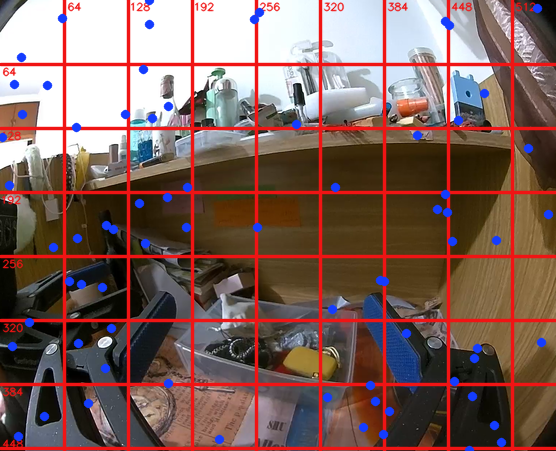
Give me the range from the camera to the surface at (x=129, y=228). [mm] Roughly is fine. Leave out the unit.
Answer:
480
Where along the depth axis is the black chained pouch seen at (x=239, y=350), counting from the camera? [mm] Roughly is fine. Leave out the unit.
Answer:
283
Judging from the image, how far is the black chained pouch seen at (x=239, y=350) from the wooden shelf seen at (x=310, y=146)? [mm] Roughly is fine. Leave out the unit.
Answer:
283
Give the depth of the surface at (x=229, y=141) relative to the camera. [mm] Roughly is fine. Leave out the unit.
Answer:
241
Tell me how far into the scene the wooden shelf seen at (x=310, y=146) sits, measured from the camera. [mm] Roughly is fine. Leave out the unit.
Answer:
211
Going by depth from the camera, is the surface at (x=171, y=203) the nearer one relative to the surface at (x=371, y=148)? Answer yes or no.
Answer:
No.
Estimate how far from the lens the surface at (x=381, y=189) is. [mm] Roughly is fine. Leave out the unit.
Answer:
393
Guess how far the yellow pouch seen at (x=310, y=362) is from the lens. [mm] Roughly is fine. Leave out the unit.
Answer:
244
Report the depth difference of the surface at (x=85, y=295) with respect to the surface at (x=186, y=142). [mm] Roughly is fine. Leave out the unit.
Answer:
96
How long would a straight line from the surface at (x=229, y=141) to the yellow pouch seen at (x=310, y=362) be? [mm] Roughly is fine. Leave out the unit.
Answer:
289
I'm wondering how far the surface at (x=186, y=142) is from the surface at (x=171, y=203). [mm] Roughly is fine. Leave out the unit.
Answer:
380
